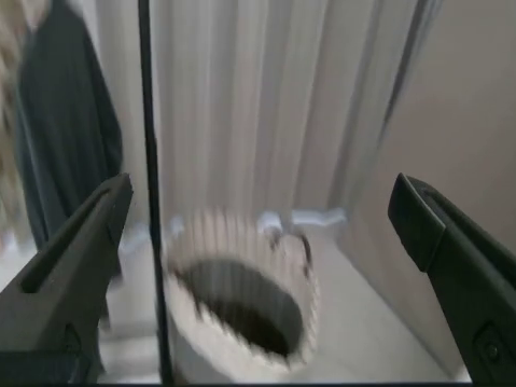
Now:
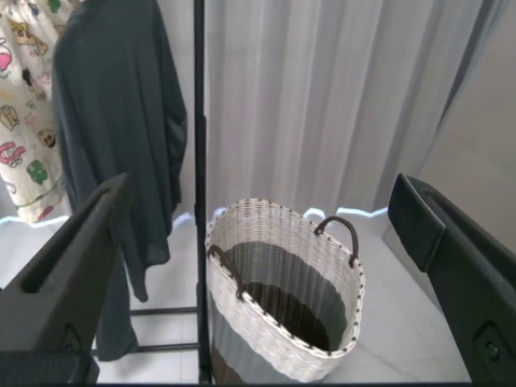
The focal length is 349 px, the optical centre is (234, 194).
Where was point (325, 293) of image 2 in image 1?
[284, 306]
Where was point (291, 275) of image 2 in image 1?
[249, 290]
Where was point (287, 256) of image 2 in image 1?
[245, 271]
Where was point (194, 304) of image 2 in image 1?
[154, 327]
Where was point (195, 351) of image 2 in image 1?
[157, 375]
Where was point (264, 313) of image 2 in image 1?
[224, 330]
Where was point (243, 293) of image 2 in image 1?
[203, 313]
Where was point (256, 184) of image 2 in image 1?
[211, 195]
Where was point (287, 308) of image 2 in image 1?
[246, 324]
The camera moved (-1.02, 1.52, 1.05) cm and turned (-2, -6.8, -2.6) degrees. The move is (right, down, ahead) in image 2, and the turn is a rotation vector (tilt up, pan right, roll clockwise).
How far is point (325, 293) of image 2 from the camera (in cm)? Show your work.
Match in image 1: (284, 306)
Lens distortion: small
With the camera's turn undone = (284, 306) rotated by (2, 6.8, 2.6) degrees = (321, 298)
Disparity in y = 298 − 293 = 5 px, too small to triangulate
Estimated depth ≈ 98.9 cm
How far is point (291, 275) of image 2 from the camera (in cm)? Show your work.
Match in image 1: (249, 290)
Lens distortion: small
With the camera's turn undone = (249, 290) rotated by (2, 6.8, 2.6) degrees = (286, 280)
Disparity in x = 286 − 291 = -5 px, too small to triangulate
Estimated depth ≈ 108.2 cm
